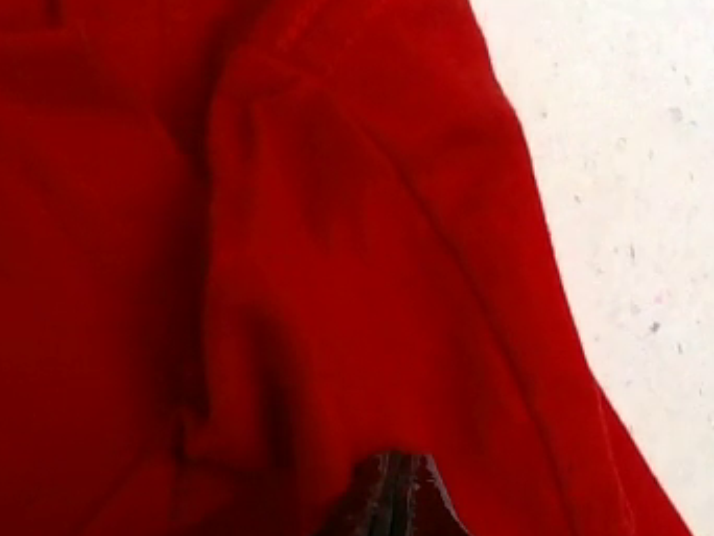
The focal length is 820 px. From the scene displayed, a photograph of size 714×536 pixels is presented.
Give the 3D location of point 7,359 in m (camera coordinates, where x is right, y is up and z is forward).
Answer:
(-0.049, -0.013, 0.119)

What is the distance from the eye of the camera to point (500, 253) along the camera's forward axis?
15.8 cm

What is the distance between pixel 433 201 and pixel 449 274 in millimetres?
14

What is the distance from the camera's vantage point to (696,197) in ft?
0.694

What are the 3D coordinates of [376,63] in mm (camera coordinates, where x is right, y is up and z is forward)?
(4, 37, 152)

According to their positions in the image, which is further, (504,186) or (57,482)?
(504,186)

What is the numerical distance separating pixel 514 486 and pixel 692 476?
7.3 centimetres

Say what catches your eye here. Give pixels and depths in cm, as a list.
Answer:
- red cloth (186, 238): 13.3 cm

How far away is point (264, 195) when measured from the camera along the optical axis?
0.139m

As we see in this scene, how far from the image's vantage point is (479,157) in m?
0.159

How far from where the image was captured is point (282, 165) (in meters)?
0.142

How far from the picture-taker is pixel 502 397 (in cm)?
15.7

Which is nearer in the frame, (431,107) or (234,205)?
(234,205)

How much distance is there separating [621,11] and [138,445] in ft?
0.501

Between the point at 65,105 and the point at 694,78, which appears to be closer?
the point at 65,105

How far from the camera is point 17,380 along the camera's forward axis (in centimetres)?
12.0

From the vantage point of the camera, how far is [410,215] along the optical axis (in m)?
0.155

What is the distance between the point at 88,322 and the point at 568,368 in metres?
0.091
